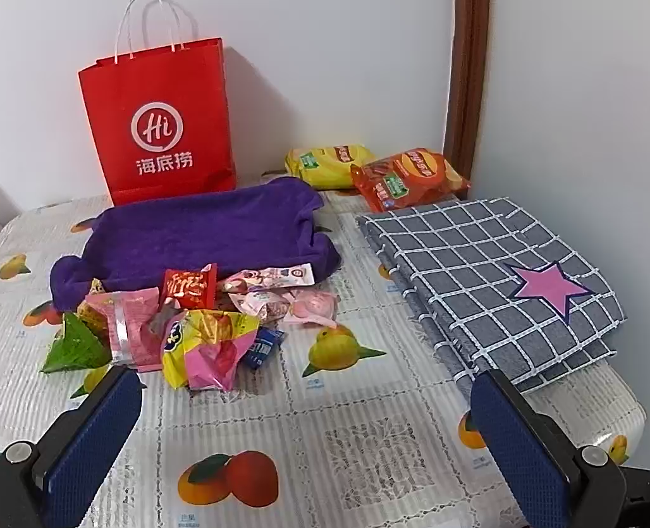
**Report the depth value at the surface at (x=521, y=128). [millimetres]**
616 mm

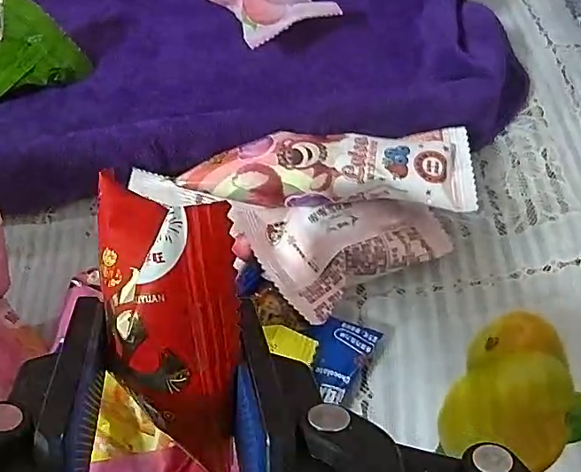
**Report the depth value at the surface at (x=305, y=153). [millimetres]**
209 mm

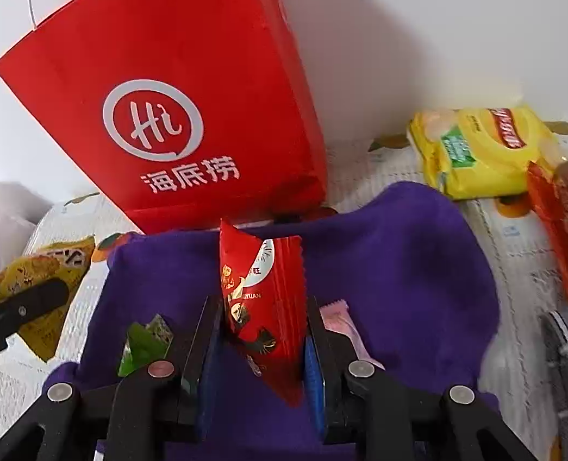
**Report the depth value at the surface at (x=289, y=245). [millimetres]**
109 mm

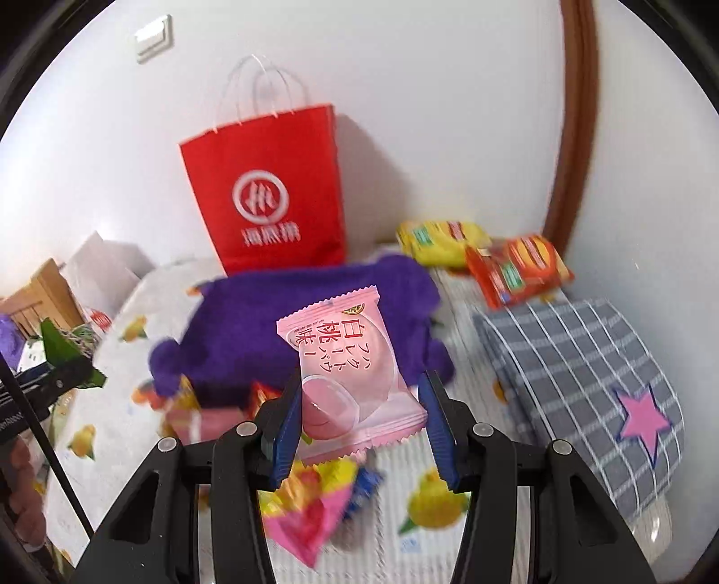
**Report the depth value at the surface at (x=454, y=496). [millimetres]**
200 mm

